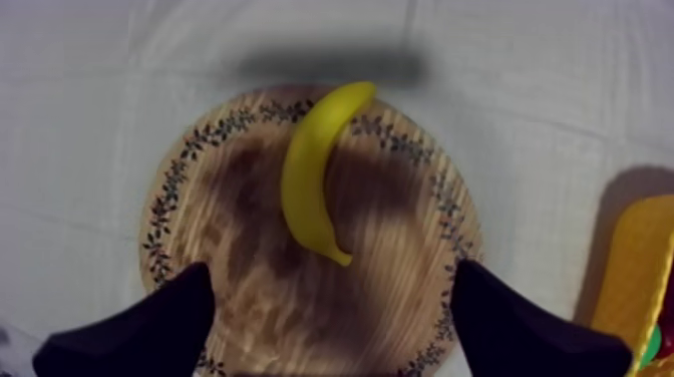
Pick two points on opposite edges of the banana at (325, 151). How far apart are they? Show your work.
Physical size ~ 12.5 cm
Edges: (311, 250), (334, 90)
Apparent size = sqrt((334 - 311)**2 + (250 - 90)**2) = 162 px
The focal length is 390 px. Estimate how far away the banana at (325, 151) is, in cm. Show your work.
Distance = focal length * physical size / apparent size = 390 * 12.5 / 162 = 30.1 cm
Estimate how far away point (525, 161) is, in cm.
31.9
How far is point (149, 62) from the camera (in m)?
0.326
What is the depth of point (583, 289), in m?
0.323
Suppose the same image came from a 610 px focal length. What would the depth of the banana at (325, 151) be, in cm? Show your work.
Distance = focal length * physical size / apparent size = 610 * 12.5 / 162 = 47.1 cm
